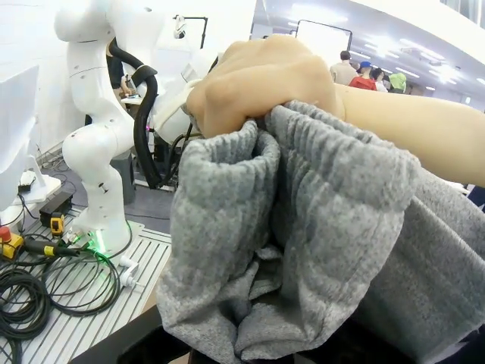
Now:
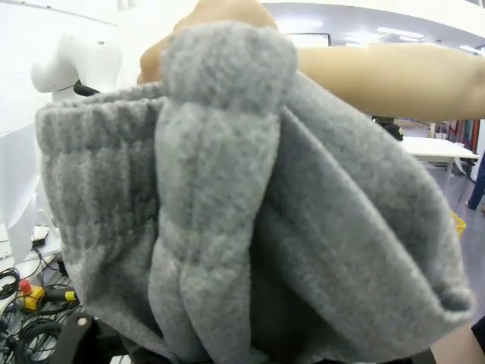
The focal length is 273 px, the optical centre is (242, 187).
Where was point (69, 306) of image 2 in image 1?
[46, 261]
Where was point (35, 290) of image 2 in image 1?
[15, 239]
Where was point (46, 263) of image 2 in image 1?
[28, 211]
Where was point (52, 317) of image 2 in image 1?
[28, 269]
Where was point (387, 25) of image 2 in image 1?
[411, 38]
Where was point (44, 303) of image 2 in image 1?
[21, 253]
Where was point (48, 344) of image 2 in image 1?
[21, 297]
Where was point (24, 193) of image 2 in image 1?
[18, 138]
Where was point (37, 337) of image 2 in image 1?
[11, 288]
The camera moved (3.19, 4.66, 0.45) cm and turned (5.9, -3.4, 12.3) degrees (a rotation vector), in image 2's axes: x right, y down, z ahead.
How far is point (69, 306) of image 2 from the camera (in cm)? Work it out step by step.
Same point in image 1: (46, 261)
Lens distortion: too large to triangulate
Depth by eye: about 62.8 cm
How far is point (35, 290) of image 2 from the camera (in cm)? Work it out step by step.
Same point in image 1: (15, 239)
Lens distortion: too large to triangulate
Depth by eye: about 63.9 cm
